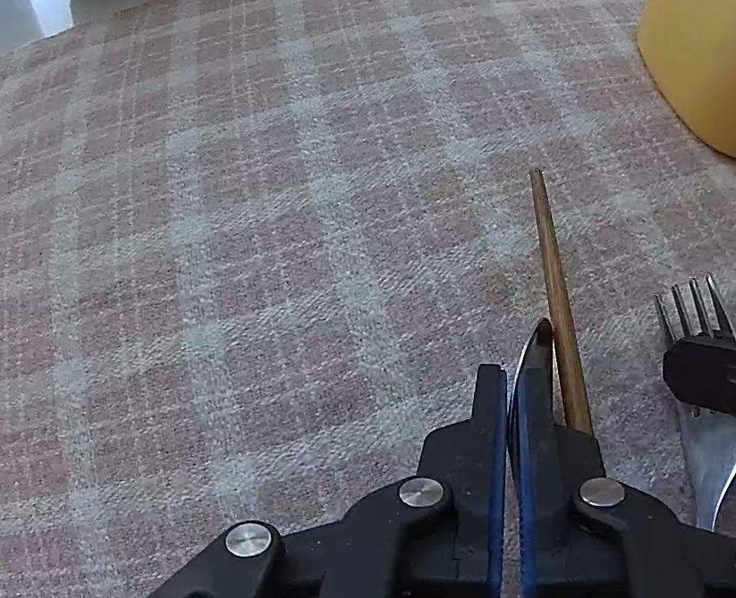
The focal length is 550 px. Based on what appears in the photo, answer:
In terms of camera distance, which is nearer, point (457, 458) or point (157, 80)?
point (457, 458)

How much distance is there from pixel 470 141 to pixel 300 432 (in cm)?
11.2

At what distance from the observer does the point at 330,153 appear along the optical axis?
185 millimetres

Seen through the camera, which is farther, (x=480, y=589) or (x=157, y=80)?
(x=157, y=80)

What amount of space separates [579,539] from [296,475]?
0.09 meters

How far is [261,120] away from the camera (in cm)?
19.3

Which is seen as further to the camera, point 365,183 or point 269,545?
point 365,183

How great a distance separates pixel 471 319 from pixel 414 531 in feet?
0.29

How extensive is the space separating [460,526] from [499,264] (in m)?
0.10

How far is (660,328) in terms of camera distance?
15.0 cm

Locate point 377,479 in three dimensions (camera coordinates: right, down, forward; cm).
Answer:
(0.1, 4.6, 13.8)

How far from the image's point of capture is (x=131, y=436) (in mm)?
146

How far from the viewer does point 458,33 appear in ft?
0.69

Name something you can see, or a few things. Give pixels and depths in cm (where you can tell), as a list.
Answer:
- chopstick [556, 295]: 14.4 cm
- fork [693, 300]
- cloth [193, 259]: 16.9 cm

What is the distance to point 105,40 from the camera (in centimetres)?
22.3

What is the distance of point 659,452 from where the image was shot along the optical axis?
134 millimetres

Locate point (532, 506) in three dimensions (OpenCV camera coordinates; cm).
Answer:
(2.3, 3.2, 7.7)

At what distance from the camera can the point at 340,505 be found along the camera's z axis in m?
0.14
